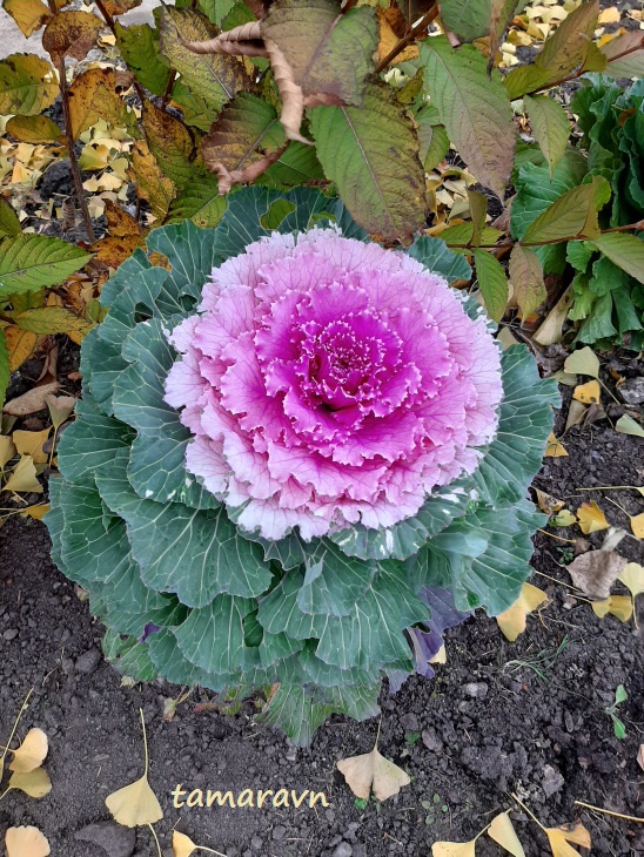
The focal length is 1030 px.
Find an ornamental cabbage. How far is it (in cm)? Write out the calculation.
Pixel: (296, 460)
Endpoints: (263, 719), (329, 202)
Size in pixels = sqrt((329 - 263)^2 + (719 - 202)^2) = 521 px
Real size ≈ 39.7 cm
Distance = focal length * real size / size in pixels = 1030 * 39.7 / 521 = 78.5 cm
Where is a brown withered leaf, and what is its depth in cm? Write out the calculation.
Pixel: (151, 181)
Endpoints: (135, 143), (165, 217)
Size in pixels = sqrt((165 - 135)^2 + (217 - 143)^2) = 80 px
Real size ≈ 7.1 cm
Distance = focal length * real size / size in pixels = 1030 * 7.1 / 80 = 91.4 cm
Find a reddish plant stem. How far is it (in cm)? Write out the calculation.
Pixel: (72, 155)
Endpoints: (60, 59), (91, 242)
Size in pixels = sqrt((91 - 60)^2 + (242 - 59)^2) = 186 px
Real size ≈ 19.6 cm
Distance = focal length * real size / size in pixels = 1030 * 19.6 / 186 = 108.5 cm
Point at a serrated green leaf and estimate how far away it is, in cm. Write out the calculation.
Pixel: (183, 545)
Endpoints: (96, 483), (259, 594)
Size in pixels = sqrt((259 - 96)^2 + (594 - 483)^2) = 197 px
Real size ≈ 14.7 cm
Distance = focal length * real size / size in pixels = 1030 * 14.7 / 197 = 76.9 cm
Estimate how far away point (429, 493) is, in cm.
75.8
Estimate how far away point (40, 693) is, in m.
1.122
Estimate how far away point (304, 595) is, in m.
0.756
